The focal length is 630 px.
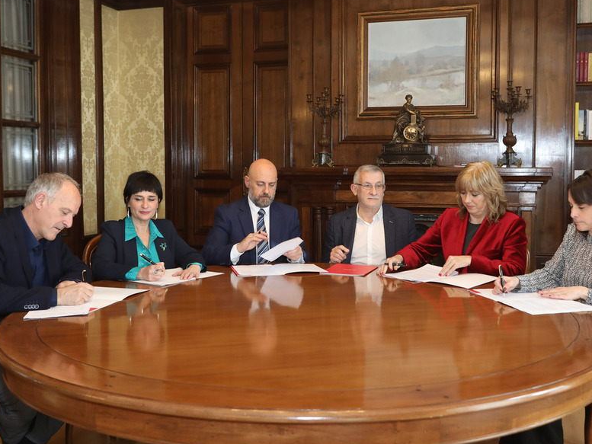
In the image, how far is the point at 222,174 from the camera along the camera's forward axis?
6088mm

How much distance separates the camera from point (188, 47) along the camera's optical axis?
6080 mm

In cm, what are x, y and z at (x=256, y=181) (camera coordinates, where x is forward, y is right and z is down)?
(346, -22, -22)

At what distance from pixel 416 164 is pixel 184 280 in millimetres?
2646

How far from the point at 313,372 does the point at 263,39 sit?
4949mm

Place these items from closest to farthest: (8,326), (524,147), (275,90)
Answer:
(8,326) → (524,147) → (275,90)

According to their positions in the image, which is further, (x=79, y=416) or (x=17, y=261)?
(x=17, y=261)

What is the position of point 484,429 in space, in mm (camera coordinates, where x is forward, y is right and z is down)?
(1253, 375, 412)

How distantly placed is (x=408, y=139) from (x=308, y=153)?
3.02ft

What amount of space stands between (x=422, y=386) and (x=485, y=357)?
0.27 meters

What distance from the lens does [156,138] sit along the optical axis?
629 centimetres

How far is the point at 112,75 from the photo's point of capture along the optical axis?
6265 millimetres

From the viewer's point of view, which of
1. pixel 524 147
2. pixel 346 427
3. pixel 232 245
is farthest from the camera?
pixel 524 147

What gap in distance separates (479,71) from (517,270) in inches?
97.6

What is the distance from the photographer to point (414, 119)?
4.81 m

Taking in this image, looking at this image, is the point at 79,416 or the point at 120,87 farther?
the point at 120,87

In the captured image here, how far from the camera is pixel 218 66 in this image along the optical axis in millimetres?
6040

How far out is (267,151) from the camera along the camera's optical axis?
19.5ft

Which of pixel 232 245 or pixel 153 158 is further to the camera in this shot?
pixel 153 158

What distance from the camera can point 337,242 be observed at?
3.61 m

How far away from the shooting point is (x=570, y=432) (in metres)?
2.84

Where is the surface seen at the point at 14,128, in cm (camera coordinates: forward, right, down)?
(515, -227, -76)

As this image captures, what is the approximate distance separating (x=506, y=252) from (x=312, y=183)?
2.33 metres
